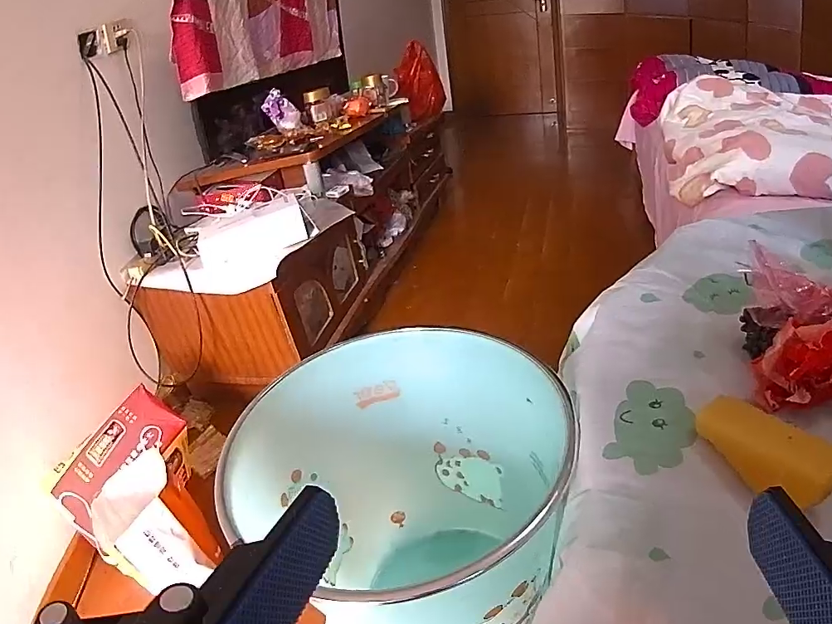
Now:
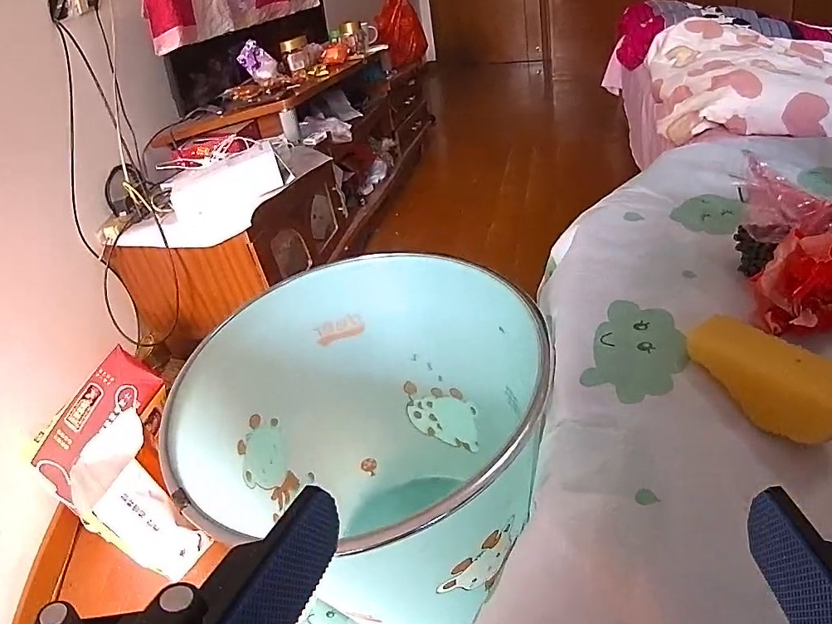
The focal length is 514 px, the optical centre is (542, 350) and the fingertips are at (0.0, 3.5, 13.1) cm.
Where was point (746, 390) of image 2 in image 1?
[746, 464]
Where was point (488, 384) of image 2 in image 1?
[515, 448]
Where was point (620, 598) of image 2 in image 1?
out of view
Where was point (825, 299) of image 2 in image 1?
[818, 379]
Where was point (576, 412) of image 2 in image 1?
[599, 482]
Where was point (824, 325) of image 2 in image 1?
[817, 401]
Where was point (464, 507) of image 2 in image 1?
[498, 565]
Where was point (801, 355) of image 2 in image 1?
[793, 433]
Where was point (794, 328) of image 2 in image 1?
[790, 404]
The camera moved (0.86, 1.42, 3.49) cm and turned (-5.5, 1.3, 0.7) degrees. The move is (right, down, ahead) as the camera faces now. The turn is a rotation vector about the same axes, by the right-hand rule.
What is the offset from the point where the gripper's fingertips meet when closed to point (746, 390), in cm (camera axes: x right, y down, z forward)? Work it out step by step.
In image 1: (746, 464)
Lens distortion: too large to triangulate
Depth ~ 19.4 cm
Right of the camera ~ 8.2 cm
Down from the camera ~ 1.6 cm
From the fingertips = (right, down, depth) - fingertips = (8.2, 1.6, 19.4) - (0.0, 3.5, 13.1) = (8.2, -1.9, 6.3) cm
Between the fingers? no
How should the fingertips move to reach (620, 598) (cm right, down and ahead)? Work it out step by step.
In image 1: out of view, so can't triangulate
Depth ~ 16.0 cm
Right of the camera ~ 2.7 cm
Down from the camera ~ 8.5 cm
From the fingertips = (right, down, depth) - fingertips = (2.7, 8.5, 16.0) - (0.0, 3.5, 13.1) = (2.7, 5.0, 2.9) cm
Between the fingers? no
